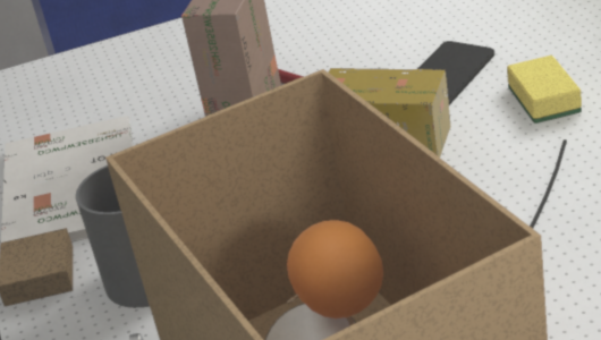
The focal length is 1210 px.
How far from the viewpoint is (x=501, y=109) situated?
4.389ft

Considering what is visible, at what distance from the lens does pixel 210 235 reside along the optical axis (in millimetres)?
1043

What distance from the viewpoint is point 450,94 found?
1.36 m

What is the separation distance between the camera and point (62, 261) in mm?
1189

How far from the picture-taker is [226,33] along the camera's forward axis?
4.199 ft

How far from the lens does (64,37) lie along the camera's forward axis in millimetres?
2416

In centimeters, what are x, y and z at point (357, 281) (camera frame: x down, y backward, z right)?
(8.7, -93.6, 4.4)

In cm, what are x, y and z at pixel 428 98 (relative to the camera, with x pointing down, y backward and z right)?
(-7.4, -124.1, 13.2)

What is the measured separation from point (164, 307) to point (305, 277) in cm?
12.7

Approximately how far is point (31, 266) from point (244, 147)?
29.6 cm

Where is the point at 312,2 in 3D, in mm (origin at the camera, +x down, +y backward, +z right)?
(-227, -1630, 16)

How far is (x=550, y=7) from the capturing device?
1516 mm

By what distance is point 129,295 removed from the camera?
114.6cm

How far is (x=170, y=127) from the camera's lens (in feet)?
4.65

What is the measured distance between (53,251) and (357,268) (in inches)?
15.52

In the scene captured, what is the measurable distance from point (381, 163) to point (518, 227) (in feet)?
0.64
